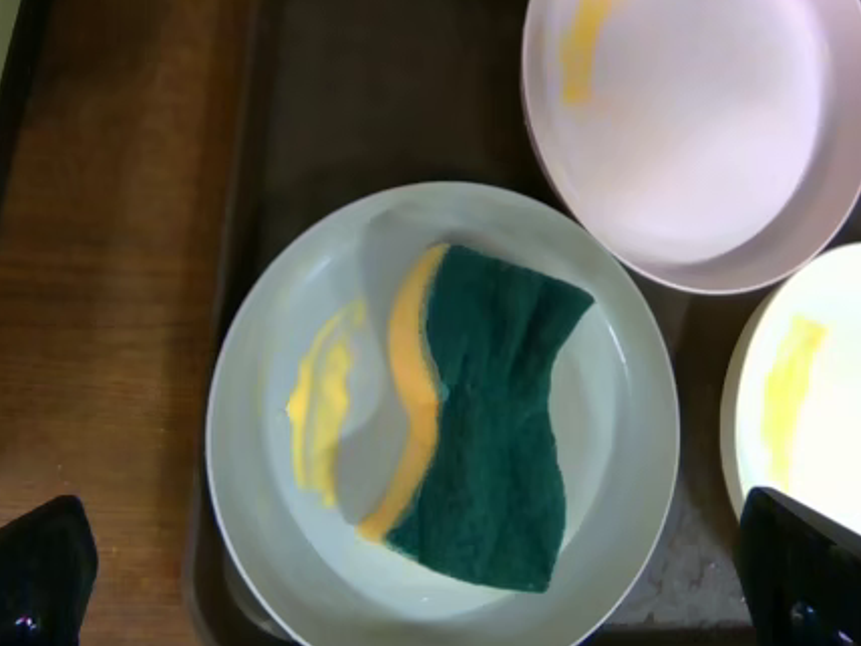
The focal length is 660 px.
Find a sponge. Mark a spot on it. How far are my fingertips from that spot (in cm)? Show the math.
Where the fingertips would meet: pixel (414, 529), depth ≈ 9.5 cm
Sponge: pixel (469, 514), depth ≈ 22.2 cm
Ahead = object depth - fingertip depth = 22.2 - 9.5 = 12.7 cm
Right of the fingertips ≈ 1.8 cm
Down from the fingertips ≈ 4.0 cm
Straight-line distance = sqrt(ahead^2 + right^2 + down^2) = sqrt(12.7^2 + 1.8^2 + 4.0^2) = 13.4 cm
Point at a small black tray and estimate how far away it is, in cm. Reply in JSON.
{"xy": [385, 47], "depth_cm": 27.8}
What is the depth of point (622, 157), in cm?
30.3
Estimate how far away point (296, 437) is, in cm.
24.4
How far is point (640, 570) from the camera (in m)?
0.257
